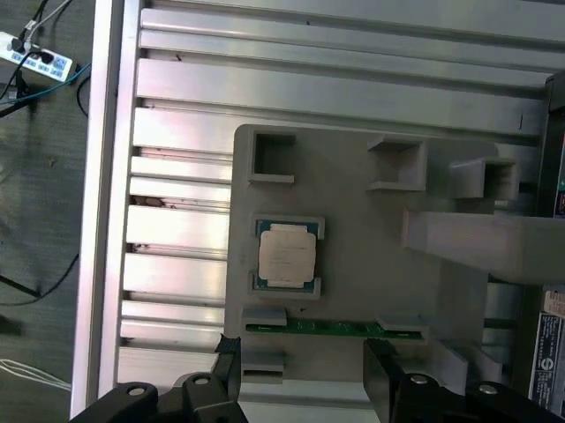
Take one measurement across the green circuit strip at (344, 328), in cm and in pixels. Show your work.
Physical size ≈ 13.2 cm
Endpoints: (250, 324), (419, 332)
Size in pixels = √((419 − 250)² + (332 − 324)²) = 169 px
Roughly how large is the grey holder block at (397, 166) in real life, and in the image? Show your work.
Physical size ≈ 3.8 cm
Endpoints: (397, 137), (397, 190)
Size in pixels = 190 − 137 = 53 px
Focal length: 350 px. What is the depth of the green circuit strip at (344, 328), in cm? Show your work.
Distance = focal length × physical size ÷ size in pixels = 350 × 13.2 ÷ 169 = 27.3 cm
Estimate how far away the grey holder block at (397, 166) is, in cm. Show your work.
Distance = focal length × physical size ÷ size in pixels = 350 × 3.8 ÷ 53 = 25.1 cm
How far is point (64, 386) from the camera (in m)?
1.146
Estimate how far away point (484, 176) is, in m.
0.246
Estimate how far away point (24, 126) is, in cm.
108.3
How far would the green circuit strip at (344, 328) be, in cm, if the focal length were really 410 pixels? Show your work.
Distance = focal length × physical size ÷ size in pixels = 410 × 13.2 ÷ 169 = 32.0 cm
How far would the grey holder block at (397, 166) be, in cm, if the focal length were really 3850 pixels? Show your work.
Distance = focal length × physical size ÷ size in pixels = 3850 × 3.8 ÷ 53 = 276.0 cm
